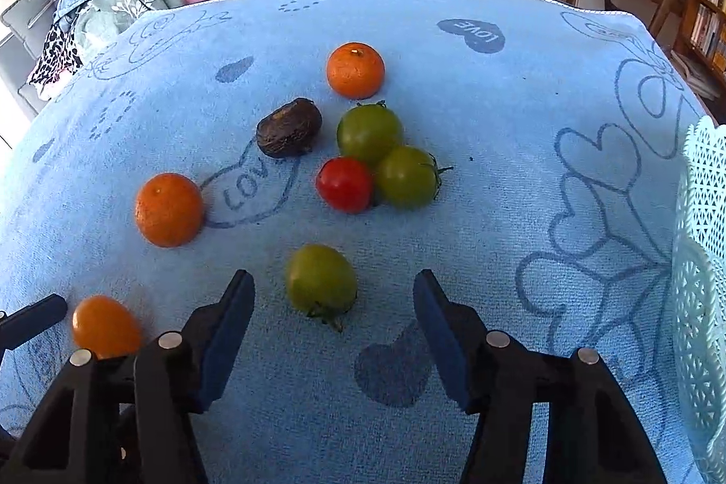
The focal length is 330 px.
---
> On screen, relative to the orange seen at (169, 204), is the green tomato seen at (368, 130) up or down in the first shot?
up
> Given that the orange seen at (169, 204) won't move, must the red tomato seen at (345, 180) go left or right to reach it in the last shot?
left
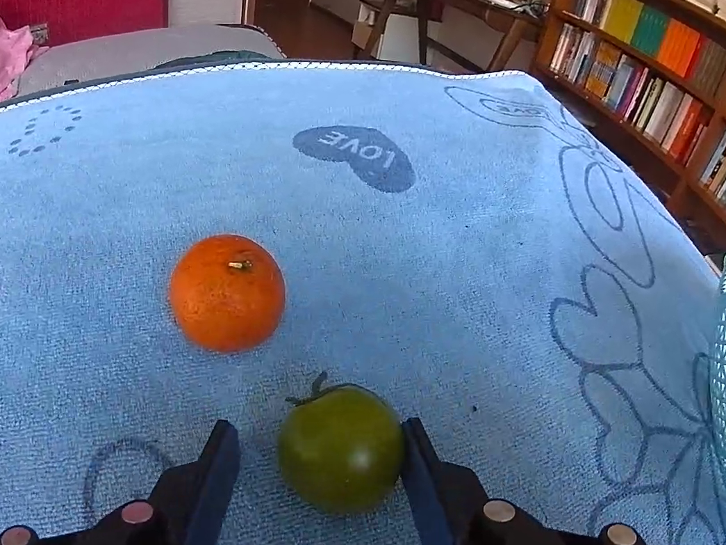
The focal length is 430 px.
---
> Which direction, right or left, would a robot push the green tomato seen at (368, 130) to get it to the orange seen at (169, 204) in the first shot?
left
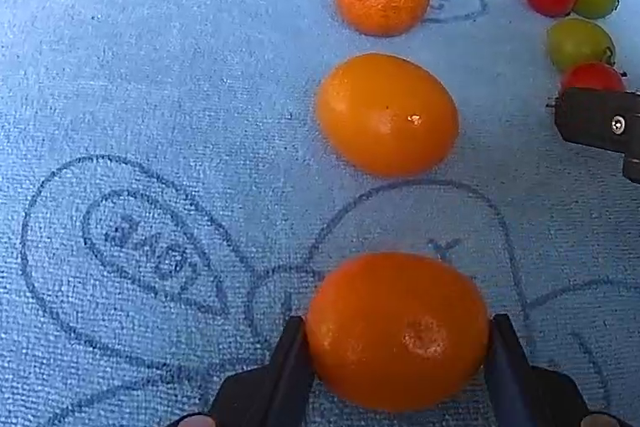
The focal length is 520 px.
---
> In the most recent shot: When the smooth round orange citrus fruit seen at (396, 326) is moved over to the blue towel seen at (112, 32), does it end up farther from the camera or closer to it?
farther
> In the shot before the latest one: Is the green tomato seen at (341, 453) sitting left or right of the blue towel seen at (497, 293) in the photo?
left
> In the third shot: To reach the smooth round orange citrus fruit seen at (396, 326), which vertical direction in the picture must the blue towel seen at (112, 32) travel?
down
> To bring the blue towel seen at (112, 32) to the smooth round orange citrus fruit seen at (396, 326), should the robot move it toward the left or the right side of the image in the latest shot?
right
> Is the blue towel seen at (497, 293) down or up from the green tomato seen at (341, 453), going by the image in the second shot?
up
